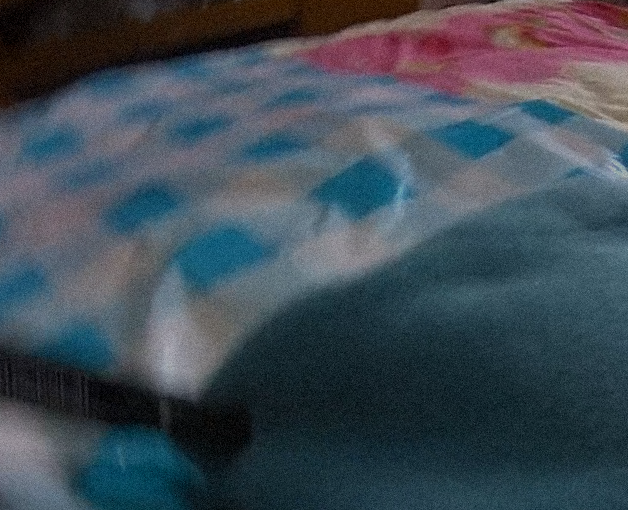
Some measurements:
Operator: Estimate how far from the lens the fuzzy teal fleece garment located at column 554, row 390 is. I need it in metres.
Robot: 0.158 m
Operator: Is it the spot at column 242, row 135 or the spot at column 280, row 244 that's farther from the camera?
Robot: The spot at column 242, row 135
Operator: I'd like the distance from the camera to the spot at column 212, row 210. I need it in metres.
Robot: 0.420 m
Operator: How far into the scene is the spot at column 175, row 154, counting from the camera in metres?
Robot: 0.517 m
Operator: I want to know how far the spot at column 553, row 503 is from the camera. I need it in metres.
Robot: 0.138 m
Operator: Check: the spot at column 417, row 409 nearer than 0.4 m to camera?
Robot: Yes
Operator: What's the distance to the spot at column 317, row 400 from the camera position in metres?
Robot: 0.206 m
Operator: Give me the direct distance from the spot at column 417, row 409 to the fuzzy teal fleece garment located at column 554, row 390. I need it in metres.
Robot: 0.047 m
